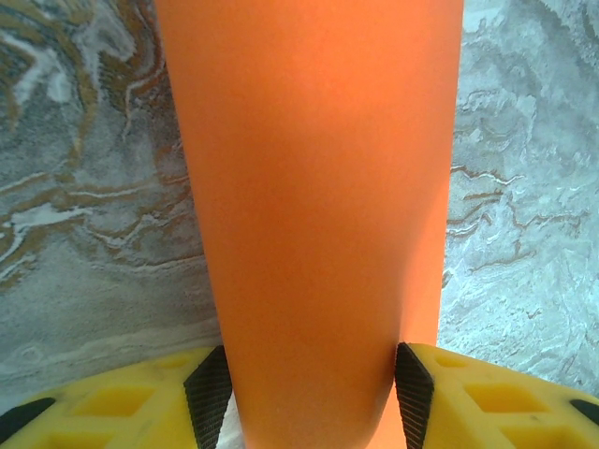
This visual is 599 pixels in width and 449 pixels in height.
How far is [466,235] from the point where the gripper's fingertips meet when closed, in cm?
7.6

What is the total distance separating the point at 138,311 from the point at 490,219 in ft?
0.401

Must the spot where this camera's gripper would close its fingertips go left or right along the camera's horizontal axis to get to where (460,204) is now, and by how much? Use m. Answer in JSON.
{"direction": "right", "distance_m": 0.052}

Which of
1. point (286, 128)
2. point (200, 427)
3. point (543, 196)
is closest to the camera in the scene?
point (286, 128)

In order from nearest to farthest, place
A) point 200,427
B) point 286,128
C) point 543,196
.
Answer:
point 286,128 → point 200,427 → point 543,196

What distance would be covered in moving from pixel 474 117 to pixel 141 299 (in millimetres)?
107

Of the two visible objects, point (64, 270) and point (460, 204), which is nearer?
point (64, 270)

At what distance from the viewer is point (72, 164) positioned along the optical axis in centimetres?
6.3

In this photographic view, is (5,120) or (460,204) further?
(460,204)

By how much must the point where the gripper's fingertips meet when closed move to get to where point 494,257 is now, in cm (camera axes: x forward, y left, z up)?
(5.3, -7.5, 2.2)

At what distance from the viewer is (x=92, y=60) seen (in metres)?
0.060

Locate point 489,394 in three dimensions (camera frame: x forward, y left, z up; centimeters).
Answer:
(6.9, -3.5, -3.2)

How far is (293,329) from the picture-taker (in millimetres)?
68

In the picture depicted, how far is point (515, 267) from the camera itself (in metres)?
0.158

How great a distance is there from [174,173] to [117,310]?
0.031 metres

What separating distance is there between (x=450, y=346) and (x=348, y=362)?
92 millimetres

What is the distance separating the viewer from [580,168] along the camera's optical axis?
0.163 m

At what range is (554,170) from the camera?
0.493 ft

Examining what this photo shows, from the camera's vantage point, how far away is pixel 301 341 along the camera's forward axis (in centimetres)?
6.9

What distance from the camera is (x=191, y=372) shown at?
0.238 feet

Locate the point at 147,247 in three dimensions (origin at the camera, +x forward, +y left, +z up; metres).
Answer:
(0.074, 0.032, -0.005)

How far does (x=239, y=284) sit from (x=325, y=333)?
0.020m

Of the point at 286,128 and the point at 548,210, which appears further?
the point at 548,210

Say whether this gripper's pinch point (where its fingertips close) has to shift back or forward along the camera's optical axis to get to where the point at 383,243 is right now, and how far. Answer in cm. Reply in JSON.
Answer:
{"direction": "back", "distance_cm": 1.9}

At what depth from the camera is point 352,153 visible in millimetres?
60

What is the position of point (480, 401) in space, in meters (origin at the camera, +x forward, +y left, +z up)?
(0.069, -0.034, -0.034)
